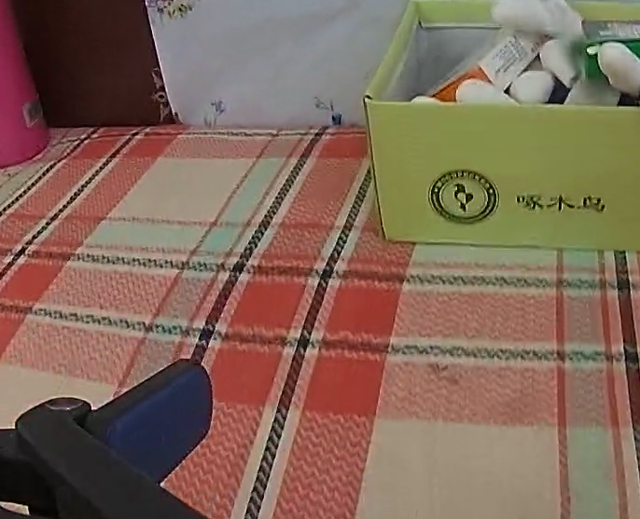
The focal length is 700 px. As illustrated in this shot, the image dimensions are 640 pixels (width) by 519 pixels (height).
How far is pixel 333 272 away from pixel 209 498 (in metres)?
0.146

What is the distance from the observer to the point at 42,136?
563 millimetres

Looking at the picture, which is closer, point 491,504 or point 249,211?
point 491,504

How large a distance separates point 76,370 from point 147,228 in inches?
4.70

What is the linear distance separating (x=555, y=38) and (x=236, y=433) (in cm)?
25.6

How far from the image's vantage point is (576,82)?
0.322 meters

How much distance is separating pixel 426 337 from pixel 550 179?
102 millimetres

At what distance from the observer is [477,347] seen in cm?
31.7

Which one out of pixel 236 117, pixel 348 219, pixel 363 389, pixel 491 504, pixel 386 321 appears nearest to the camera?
pixel 491 504

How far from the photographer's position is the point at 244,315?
358 millimetres

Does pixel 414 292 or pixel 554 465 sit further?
pixel 414 292

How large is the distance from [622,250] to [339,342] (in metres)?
0.161

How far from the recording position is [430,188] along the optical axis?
1.171 ft

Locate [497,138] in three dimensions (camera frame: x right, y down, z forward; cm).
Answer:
(8.6, -5.9, 32.7)

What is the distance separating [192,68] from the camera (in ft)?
1.725

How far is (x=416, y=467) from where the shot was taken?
27.2 centimetres

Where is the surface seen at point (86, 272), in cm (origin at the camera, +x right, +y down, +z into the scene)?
(-14.2, 1.0, 40.4)

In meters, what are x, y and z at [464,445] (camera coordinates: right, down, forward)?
(0.058, 0.078, 0.277)

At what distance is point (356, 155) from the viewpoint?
47.1 centimetres

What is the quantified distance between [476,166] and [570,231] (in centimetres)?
6.4

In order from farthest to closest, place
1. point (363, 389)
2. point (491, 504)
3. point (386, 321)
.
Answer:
point (386, 321) → point (363, 389) → point (491, 504)

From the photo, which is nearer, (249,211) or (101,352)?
(101,352)

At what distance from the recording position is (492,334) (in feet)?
1.059
